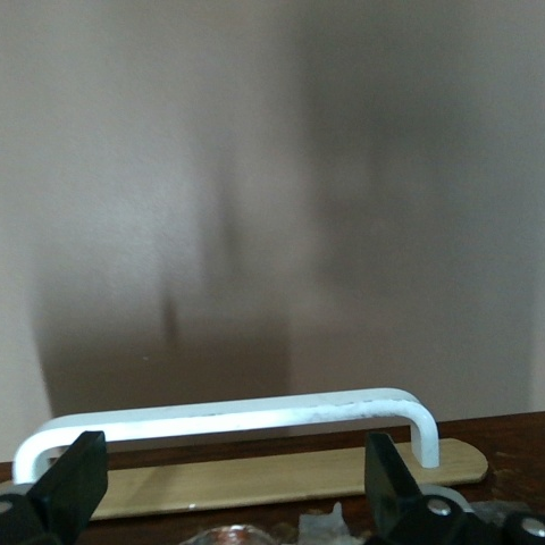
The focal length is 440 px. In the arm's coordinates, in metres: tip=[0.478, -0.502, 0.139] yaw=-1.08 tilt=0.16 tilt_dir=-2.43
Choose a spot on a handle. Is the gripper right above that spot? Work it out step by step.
Handle: pixel (227, 414)
Going straight down, the gripper lands at: (237, 429)
Offset right in the image ≈ -0.003 m
Offset up in the image ≈ 0.006 m
Image right, in the arm's axes = (cos(yaw), sin(yaw)) = (cos(-1.08), sin(-1.08)) = (0.471, -0.882)
Image up, in the arm's axes = (-sin(yaw), cos(yaw)) = (0.882, 0.471)
Move = offset right × image right + offset up × image up = -0.003 × (0.471, -0.882) + 0.006 × (0.882, 0.471) = (0.004, 0.005) m
New position = tip + move = (0.478, -0.502) + (0.004, 0.005) = (0.482, -0.497) m
Length of the move = √(0.004² + 0.005²) = 0.006 m
Lined up (within 0.02 m)? 0.006 < 0.02, so yes
